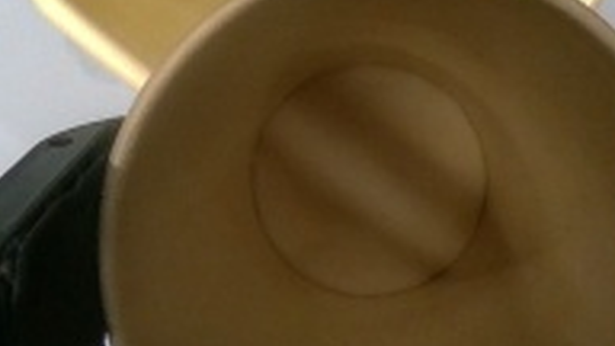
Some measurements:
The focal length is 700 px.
Estimate the distance from the camera to the empty paper cup at <405, 229>. Report lengths in centimeters. Round it. Write numbers in words.
Sixteen centimetres.
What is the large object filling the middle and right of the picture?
A brown cup
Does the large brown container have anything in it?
No, it's empty
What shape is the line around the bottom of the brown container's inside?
It is a circle.
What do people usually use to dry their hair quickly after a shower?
A hair dryer
I'd like to know the distance between the empty paper cup at <405, 229> and the spot at <414, 17>. Report lengths in centimeters. Round it. Write numbers in words.
Seven centimetres.
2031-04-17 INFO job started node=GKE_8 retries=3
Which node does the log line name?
The log line names node GKE_8.
